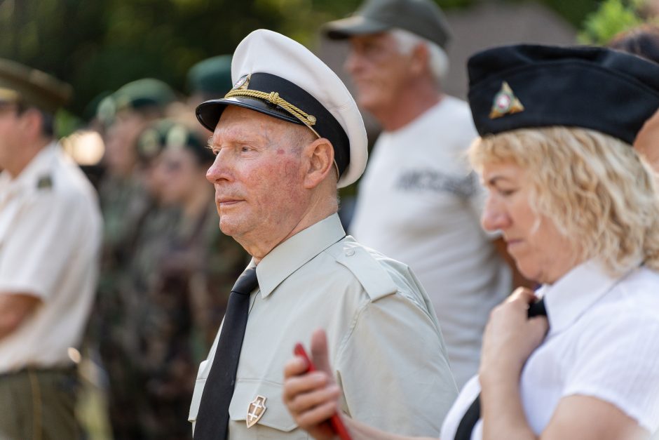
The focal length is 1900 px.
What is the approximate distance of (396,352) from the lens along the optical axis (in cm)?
478

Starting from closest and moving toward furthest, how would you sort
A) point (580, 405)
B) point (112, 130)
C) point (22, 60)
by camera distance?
point (580, 405) → point (112, 130) → point (22, 60)

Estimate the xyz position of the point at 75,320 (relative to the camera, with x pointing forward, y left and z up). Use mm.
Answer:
(9094, 1216, -480)

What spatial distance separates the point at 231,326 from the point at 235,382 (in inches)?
11.0

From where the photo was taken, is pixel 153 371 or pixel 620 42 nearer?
pixel 620 42

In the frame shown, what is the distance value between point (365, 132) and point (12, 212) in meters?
3.93

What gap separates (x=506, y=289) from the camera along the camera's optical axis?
8.78 metres

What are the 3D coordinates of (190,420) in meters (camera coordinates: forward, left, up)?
(5.17, 0.38, -0.54)

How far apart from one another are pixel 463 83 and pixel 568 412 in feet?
52.8

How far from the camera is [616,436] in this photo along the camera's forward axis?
385 cm

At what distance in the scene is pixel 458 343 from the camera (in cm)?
839

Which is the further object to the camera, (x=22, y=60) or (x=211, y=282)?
(x=22, y=60)

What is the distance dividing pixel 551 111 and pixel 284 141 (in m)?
0.99

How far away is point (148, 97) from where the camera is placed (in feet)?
52.7

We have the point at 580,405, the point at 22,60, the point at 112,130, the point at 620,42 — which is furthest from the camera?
the point at 22,60

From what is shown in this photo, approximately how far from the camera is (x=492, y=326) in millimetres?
4480

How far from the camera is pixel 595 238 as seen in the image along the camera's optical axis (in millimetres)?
4266

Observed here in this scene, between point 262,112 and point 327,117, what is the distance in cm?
27

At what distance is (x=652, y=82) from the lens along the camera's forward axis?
4480 millimetres

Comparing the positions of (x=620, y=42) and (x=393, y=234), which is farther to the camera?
(x=393, y=234)

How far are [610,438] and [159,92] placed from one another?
42.9 feet

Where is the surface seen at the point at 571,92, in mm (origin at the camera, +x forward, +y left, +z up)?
(4367, -555, 292)

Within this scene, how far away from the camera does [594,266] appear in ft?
14.0
